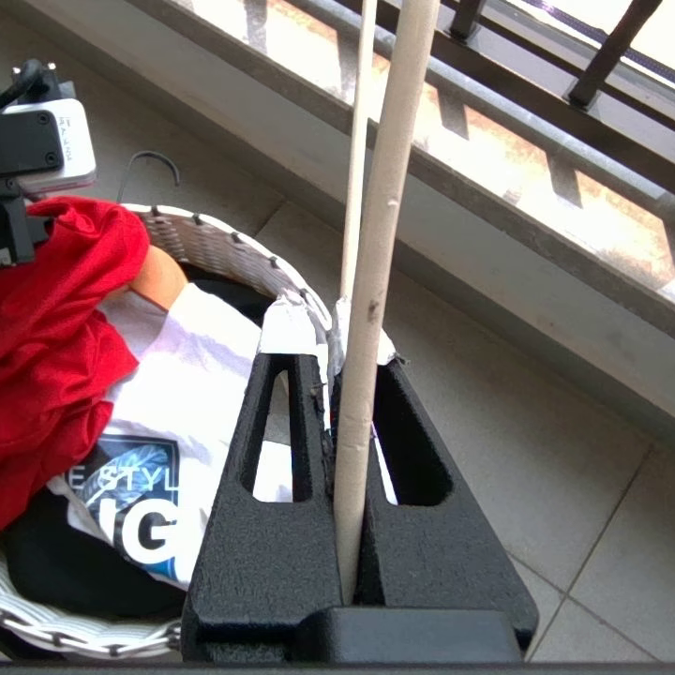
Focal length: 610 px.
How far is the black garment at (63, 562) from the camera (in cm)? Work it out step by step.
Physical size ≈ 11.9 cm
Endpoints: (13, 522), (133, 617)
Size in pixels = √((133 − 13)² + (617 − 522)²) = 153 px
Distance = focal length × physical size / size in pixels = 610 × 11.9 / 153 = 47.4 cm
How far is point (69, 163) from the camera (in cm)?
31.4
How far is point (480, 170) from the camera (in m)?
0.60
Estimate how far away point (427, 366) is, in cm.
82.3
